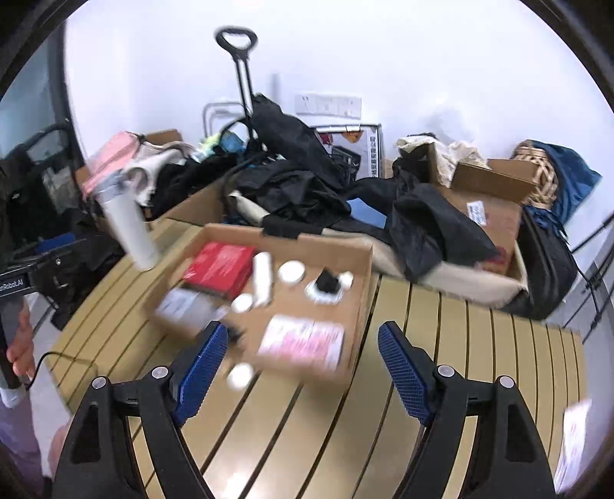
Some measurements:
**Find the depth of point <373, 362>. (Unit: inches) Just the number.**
11.6

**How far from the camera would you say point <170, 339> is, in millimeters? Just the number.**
326

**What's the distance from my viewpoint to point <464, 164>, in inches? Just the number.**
13.4

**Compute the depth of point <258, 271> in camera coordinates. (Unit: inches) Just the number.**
15.3

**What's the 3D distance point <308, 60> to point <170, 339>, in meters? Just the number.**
0.928

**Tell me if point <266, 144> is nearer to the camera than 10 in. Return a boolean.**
False

